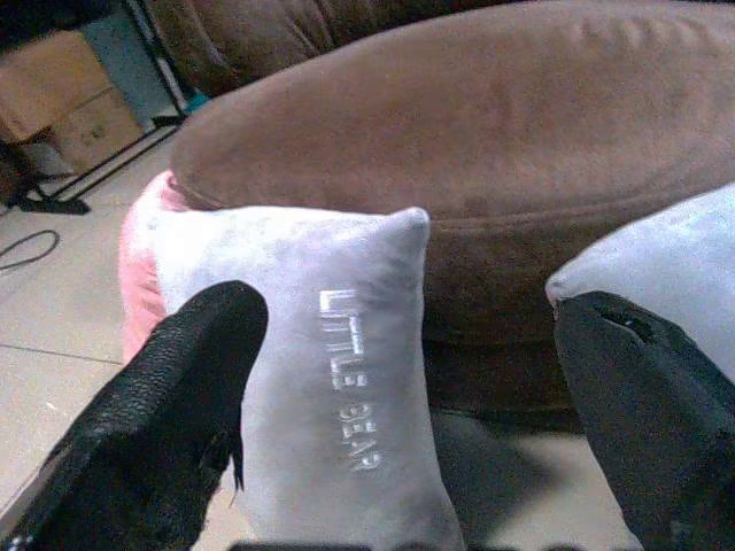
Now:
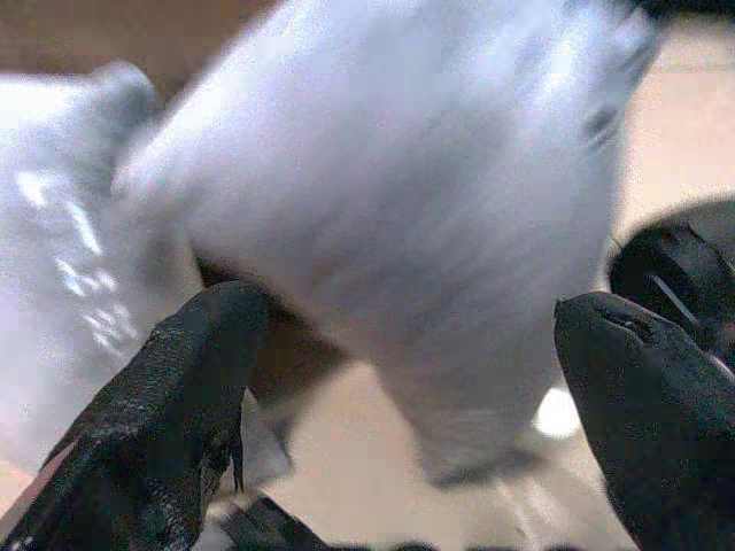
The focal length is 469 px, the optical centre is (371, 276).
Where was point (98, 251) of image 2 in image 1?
[361, 355]
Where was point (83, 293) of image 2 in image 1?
[341, 388]
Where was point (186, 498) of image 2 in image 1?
on the gripper
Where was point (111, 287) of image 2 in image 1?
[363, 386]
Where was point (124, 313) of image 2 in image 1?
[367, 410]
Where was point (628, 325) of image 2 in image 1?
on the gripper
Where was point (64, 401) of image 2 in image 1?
[304, 476]
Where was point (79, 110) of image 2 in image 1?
[371, 242]
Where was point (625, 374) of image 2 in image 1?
on the gripper
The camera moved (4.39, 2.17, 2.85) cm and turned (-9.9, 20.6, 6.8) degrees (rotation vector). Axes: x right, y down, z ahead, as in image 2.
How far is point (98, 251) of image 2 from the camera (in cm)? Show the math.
In image 1: (361, 355)
Lens distortion: small
Without the rotation = (361, 355) rotated by (9.9, -20.6, -6.8) degrees = (190, 286)
Shift in x = 190 - 98 = 92 px
Pixels from centre = 190 - 371 = -181 px
Depth = (focal length · move right - pixels from centre · move ahead) / shift = (469 · 4.39 - (-181) · 2.85) / 92 = (2058.91 - (-515.85)) / 92 = 2574.76 / 92 = 28.0 cm
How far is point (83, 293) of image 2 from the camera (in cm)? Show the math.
In image 1: (341, 388)
Lens distortion: small
Without the rotation = (341, 388) rotated by (9.9, -20.6, -6.8) degrees = (173, 324)
Shift in x = 173 - 83 = 90 px
Pixels from centre = 173 - 371 = -198 px
Depth = (focal length · move right - pixels from centre · move ahead) / shift = (469 · 4.39 - (-198) · 2.85) / 90 = (2058.91 - (-564.3)) / 90 = 2623.21 / 90 = 29.1 cm
